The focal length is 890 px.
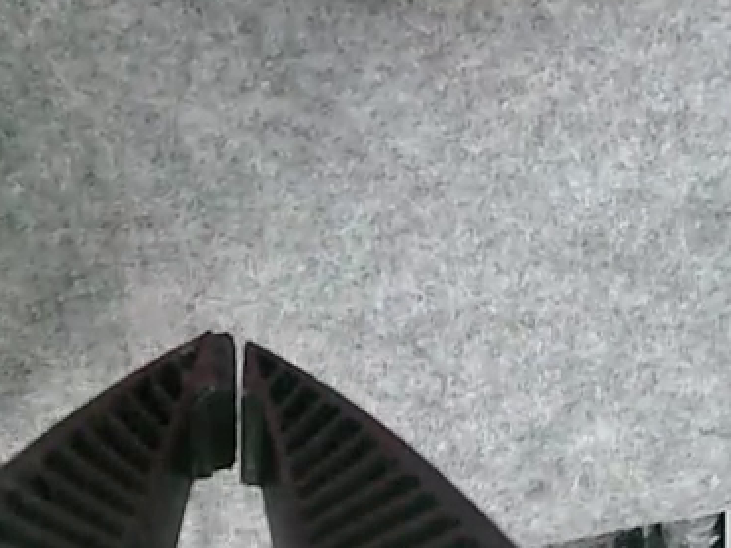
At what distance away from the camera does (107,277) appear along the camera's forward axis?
0.230 meters

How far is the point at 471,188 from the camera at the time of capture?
0.237 m

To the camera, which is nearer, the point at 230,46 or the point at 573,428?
the point at 230,46

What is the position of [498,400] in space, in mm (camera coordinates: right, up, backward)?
(38, -36, -265)

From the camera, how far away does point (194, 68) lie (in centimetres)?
21.2

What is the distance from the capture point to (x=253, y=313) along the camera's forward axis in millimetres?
241

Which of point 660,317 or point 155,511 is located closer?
point 155,511

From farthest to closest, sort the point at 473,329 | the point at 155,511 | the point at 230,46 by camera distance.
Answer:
1. the point at 473,329
2. the point at 230,46
3. the point at 155,511

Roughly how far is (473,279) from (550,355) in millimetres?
34

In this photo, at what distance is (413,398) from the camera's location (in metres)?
0.260

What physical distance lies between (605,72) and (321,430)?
152mm

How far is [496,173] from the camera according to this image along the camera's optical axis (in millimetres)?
236

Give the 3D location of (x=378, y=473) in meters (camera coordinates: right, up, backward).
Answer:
(0.001, -0.023, -0.105)

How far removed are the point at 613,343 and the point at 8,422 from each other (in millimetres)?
171

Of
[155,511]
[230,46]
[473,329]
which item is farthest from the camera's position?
[473,329]

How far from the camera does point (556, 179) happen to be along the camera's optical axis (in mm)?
240

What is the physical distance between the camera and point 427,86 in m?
0.224

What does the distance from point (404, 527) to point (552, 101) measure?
0.519 feet

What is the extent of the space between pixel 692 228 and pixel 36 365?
0.598 feet

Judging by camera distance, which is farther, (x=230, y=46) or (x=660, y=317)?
(x=660, y=317)

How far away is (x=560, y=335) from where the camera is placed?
259mm

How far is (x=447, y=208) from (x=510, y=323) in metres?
0.040

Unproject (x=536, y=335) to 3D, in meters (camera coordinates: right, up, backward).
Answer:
(0.048, -0.017, -0.258)
